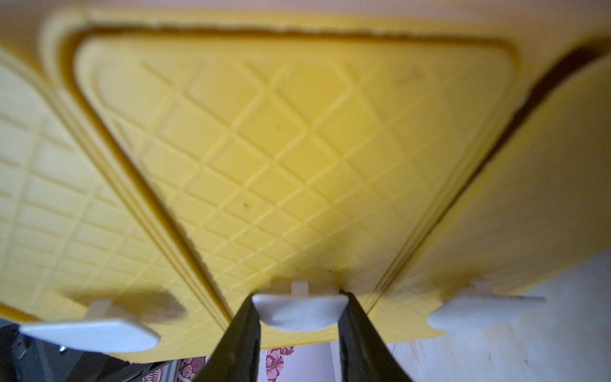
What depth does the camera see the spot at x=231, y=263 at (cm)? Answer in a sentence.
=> The distance from the camera to the spot at x=231, y=263 is 7.0 cm.
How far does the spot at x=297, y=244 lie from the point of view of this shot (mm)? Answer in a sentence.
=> Seen from the camera, the spot at x=297, y=244 lies at a depth of 64 mm.
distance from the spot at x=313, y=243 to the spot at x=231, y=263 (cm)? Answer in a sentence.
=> Going straight from the spot at x=313, y=243 to the spot at x=231, y=263 covers 2.8 cm.
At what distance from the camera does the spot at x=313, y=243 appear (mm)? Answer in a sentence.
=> Relative to the camera, the spot at x=313, y=243 sits at a depth of 64 mm.
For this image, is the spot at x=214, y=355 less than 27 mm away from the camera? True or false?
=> false
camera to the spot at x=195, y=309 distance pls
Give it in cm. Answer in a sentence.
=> The spot at x=195, y=309 appears at a camera distance of 9.0 cm.
